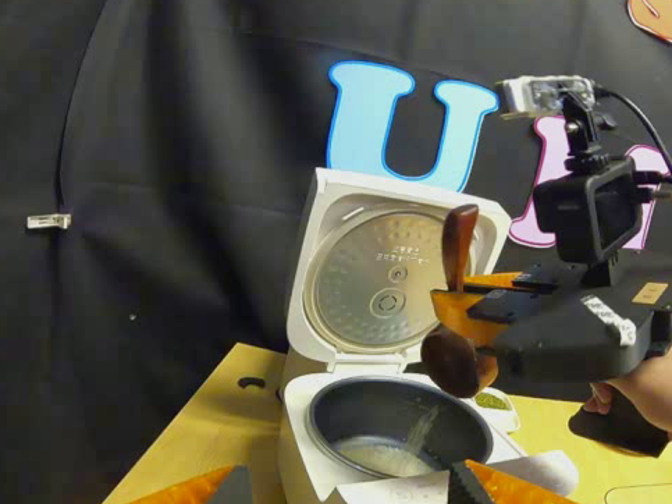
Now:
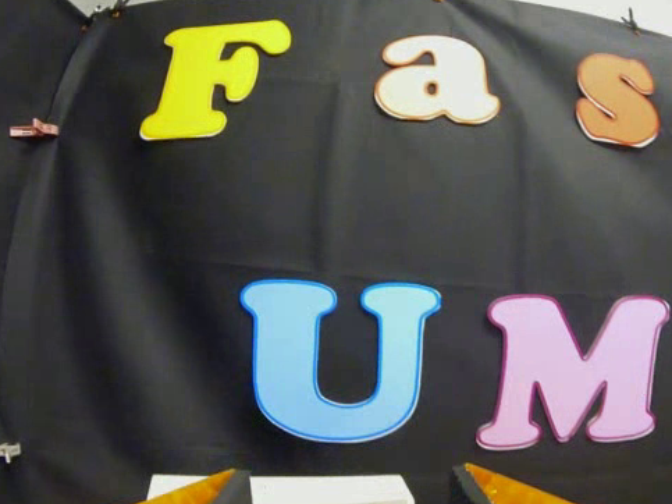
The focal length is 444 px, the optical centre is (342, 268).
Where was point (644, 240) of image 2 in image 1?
[661, 110]
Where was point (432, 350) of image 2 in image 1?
[485, 143]
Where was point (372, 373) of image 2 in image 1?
[433, 153]
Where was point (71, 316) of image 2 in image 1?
[155, 86]
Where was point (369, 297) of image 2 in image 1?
[442, 89]
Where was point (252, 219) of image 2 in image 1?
[349, 16]
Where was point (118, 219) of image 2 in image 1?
[217, 3]
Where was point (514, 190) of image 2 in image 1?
[568, 41]
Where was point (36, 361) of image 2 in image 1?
[109, 128]
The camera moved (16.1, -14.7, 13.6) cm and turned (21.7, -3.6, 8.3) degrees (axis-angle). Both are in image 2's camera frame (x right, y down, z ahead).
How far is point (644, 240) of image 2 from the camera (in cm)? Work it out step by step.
In image 1: (661, 110)
Lens distortion: too large to triangulate
Estimated depth ≈ 68.9 cm
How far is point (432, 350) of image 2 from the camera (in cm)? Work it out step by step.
In image 1: (485, 143)
Lens distortion: too large to triangulate
Estimated depth ≈ 70.8 cm
